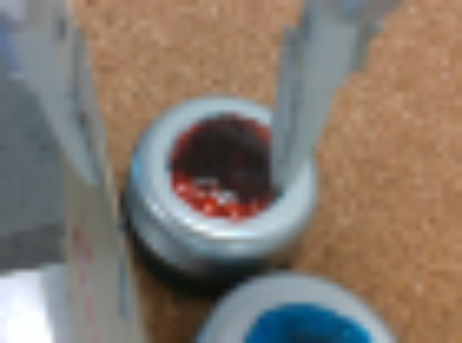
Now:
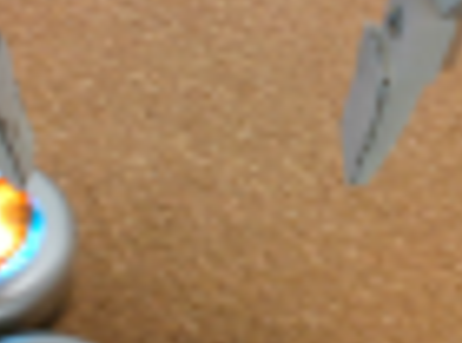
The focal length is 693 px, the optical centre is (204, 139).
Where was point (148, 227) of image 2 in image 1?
[367, 183]
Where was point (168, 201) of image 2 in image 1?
[386, 159]
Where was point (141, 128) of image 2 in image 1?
[357, 85]
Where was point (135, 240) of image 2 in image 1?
[355, 194]
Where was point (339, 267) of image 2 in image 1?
out of view
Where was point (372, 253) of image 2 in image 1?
out of view
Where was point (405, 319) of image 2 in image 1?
out of view
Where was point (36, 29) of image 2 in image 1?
out of view
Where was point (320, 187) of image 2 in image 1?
out of view
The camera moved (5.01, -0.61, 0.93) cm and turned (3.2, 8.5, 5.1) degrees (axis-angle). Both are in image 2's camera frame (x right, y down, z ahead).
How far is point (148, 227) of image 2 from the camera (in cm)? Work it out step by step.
Same point in image 1: (367, 183)
Lens distortion: small
Corrected for the turn = (367, 183) rotated by (-3.2, -8.5, -5.1) degrees = (267, 211)
Parallax in x = 267 - 148 = 119 px
Pixels from centre = 267 - 204 = 63 px
Depth = (focal length * move right - pixels from centre * move ahead) / parallax = (693 * 5.01 - 63 * 0.93) / 119 = (3471.93 - 58.59) / 119 = 3413.34 / 119 = 28.7 cm
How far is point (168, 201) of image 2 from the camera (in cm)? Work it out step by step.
Same point in image 1: (386, 159)
Lens distortion: small
Corrected for the turn = (386, 159) rotated by (-3.2, -8.5, -5.1) degrees = (283, 185)
Parallax in x = 283 - 168 = 115 px
Pixels from centre = 283 - 204 = 79 px
Depth = (focal length * move right - pixels from centre * move ahead) / parallax = (693 * 5.01 - 79 * 0.93) / 115 = (3471.93 - 73.47) / 115 = 3398.46 / 115 = 29.6 cm
